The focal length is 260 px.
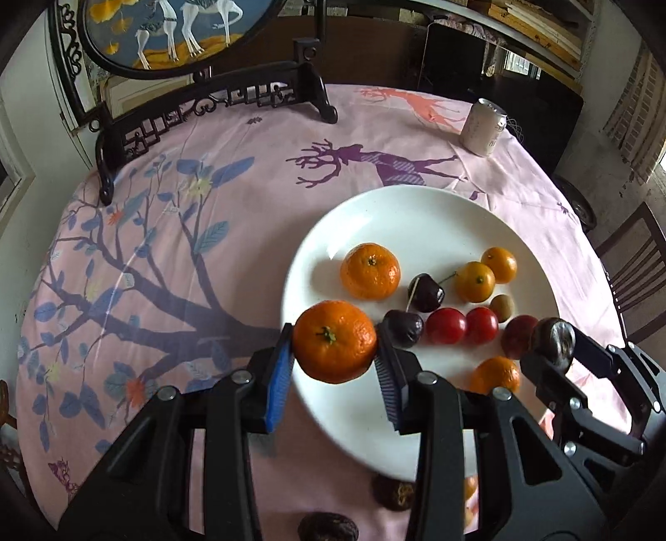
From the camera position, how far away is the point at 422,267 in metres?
0.22

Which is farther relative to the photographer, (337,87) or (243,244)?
(337,87)

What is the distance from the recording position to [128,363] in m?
0.16

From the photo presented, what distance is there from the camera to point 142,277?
0.20 m

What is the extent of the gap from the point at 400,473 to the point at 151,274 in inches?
10.48

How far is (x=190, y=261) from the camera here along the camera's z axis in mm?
216

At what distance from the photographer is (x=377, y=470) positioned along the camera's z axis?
0.11m

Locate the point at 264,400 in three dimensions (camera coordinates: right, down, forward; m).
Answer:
(-0.022, 0.043, 0.071)

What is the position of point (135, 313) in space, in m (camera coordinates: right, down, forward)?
(-0.186, 0.046, 0.185)

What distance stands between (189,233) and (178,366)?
134mm

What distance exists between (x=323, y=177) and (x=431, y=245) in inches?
5.48

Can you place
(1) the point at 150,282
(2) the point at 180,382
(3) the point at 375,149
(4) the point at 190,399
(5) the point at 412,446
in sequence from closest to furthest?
(4) the point at 190,399 < (5) the point at 412,446 < (2) the point at 180,382 < (1) the point at 150,282 < (3) the point at 375,149

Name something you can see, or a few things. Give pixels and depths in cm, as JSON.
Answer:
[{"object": "white plate", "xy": [416, 217], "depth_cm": 23.8}]

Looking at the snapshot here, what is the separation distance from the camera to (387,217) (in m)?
0.23

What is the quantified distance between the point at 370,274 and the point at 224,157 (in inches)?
9.96

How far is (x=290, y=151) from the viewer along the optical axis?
305 millimetres

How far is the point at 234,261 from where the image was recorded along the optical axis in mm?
218

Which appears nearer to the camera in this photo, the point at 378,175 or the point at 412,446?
the point at 412,446
